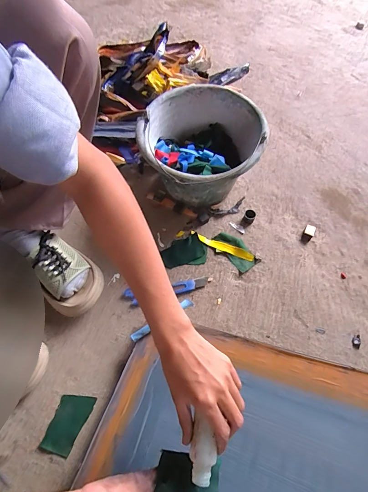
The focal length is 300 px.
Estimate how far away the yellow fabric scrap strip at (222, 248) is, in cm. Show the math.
Edge pixels: (190, 233), (254, 256)
Physical span ≈ 14.1 cm
Apparent span = sqrt((254 - 190)^2 + (256 - 233)^2) = 68 px
Distance from the camera = focal length * physical span / apparent span = 300 * 14.1 / 68 = 62.2 cm
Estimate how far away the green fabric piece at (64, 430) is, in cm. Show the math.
Edge pixels: (80, 395), (52, 454)
Physical span ≈ 10.4 cm
Apparent span = sqrt((80 - 52)^2 + (454 - 395)^2) = 65 px
Distance from the camera = focal length * physical span / apparent span = 300 * 10.4 / 65 = 48.0 cm
